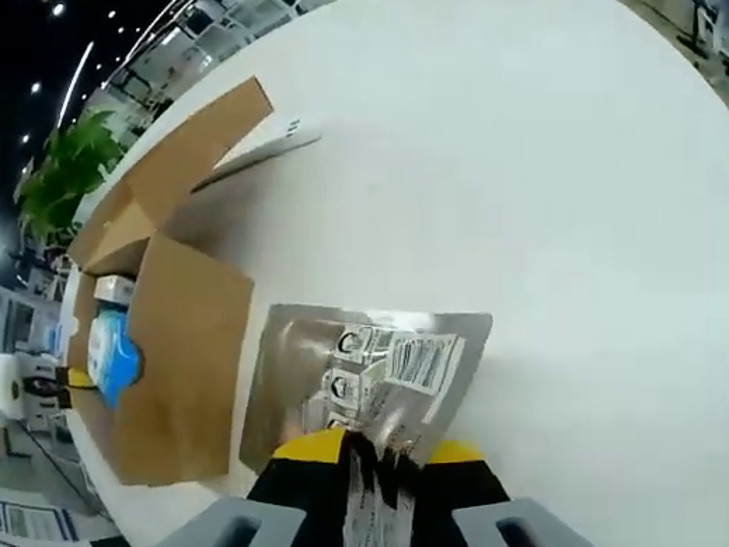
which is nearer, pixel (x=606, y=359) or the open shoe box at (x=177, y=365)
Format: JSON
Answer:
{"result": "pixel (x=606, y=359)"}
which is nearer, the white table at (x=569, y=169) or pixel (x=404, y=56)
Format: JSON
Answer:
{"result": "white table at (x=569, y=169)"}
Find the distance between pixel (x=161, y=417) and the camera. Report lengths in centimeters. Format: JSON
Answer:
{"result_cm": 13}
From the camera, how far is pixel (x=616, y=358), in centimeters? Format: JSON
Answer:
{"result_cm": 10}
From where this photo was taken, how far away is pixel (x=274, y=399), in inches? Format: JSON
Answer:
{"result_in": 6}
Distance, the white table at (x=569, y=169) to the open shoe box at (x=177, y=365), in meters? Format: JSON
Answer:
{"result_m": 0.27}
